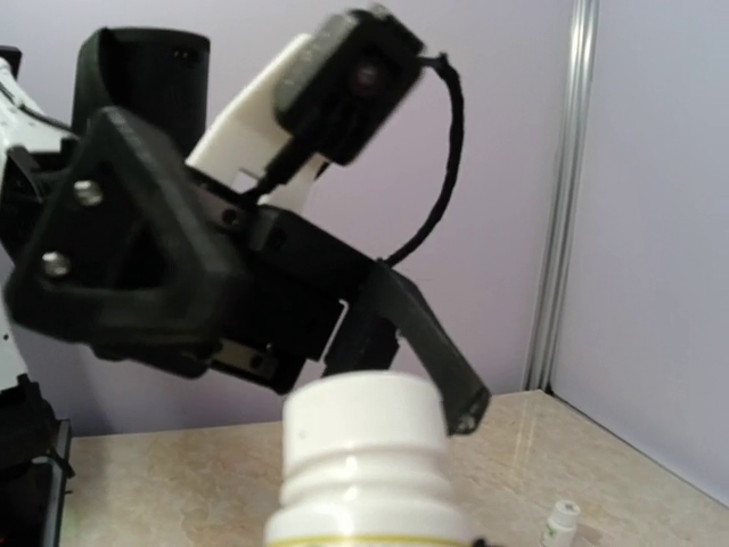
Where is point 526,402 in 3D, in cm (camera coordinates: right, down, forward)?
(26.1, 20.0, 87.3)

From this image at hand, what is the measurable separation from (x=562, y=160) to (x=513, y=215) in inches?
4.86

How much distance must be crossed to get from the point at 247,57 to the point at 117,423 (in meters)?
0.50

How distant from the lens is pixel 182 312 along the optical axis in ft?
0.37

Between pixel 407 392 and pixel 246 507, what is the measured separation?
54.0cm

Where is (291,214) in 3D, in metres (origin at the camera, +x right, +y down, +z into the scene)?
(-0.023, -0.020, 0.200)

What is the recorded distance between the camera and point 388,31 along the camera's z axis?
185 millimetres

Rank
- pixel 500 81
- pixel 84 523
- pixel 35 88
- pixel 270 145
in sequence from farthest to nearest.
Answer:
1. pixel 500 81
2. pixel 35 88
3. pixel 84 523
4. pixel 270 145

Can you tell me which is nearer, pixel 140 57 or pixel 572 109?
pixel 140 57

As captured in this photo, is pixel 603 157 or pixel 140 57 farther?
pixel 603 157

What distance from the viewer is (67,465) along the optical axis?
0.58m

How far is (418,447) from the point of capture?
0.09 metres

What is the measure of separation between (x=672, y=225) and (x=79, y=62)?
0.73 metres

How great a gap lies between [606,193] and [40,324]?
84.7 centimetres

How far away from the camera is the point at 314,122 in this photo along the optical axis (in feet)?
0.64

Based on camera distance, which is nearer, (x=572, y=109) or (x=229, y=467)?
(x=229, y=467)

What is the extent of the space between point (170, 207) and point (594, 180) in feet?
2.79

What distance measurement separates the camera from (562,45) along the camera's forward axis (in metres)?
0.85

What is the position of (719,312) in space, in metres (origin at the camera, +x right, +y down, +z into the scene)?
(0.450, 0.049, 0.656)

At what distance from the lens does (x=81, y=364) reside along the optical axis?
2.276 ft

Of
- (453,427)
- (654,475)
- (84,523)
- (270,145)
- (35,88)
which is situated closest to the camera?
(453,427)

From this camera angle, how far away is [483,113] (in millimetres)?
824

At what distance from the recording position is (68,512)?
1.712 feet
